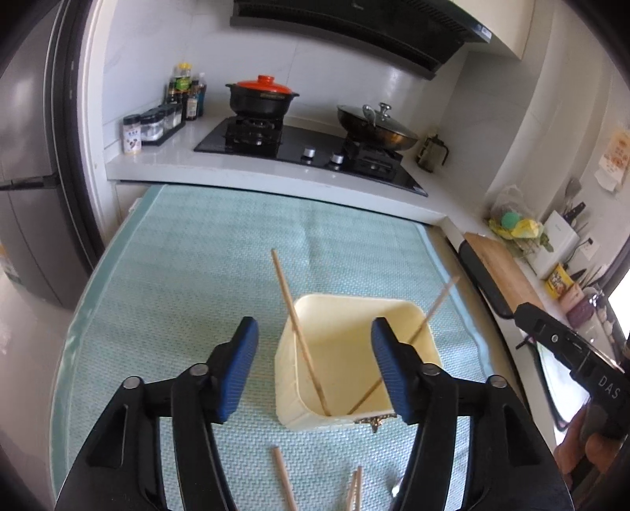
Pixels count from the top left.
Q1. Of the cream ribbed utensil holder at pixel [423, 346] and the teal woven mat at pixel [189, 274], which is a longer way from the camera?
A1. The teal woven mat

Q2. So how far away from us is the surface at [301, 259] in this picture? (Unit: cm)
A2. 46.8 cm

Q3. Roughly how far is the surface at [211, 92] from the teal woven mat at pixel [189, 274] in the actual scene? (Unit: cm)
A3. 90.6 cm

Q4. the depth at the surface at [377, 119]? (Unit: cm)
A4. 68.7 cm

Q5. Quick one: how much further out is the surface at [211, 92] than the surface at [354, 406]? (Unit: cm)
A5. 52.6 cm

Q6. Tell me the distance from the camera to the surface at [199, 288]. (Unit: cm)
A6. 35.9 cm

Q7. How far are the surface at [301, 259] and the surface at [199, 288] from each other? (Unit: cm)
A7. 19.9 cm

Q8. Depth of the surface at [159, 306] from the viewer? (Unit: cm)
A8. 31.2 cm

